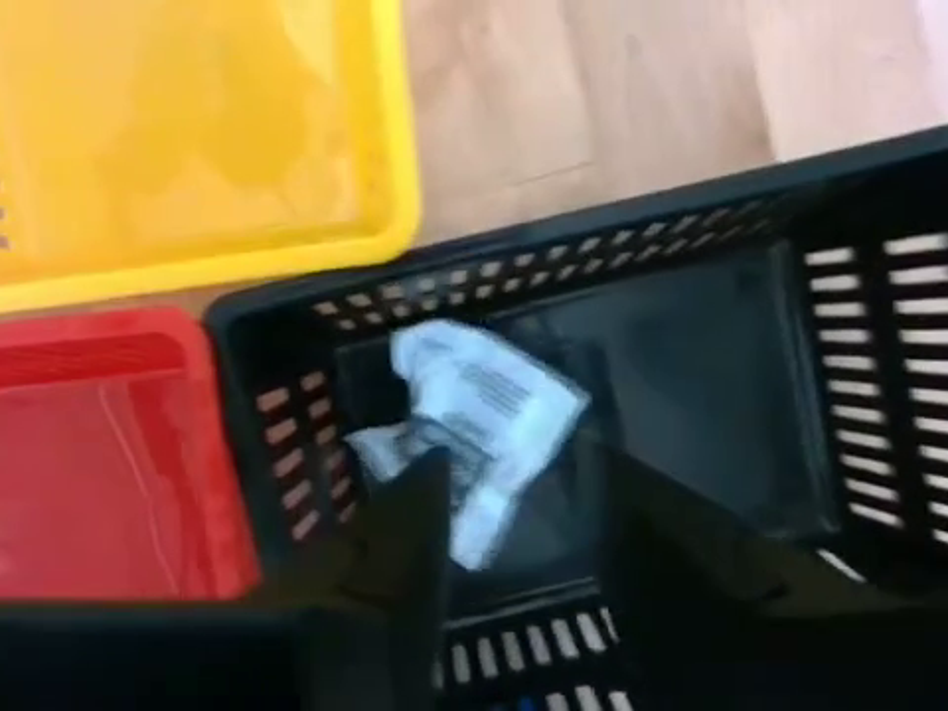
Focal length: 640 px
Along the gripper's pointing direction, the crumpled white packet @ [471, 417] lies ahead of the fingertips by 5.0 centimeters.
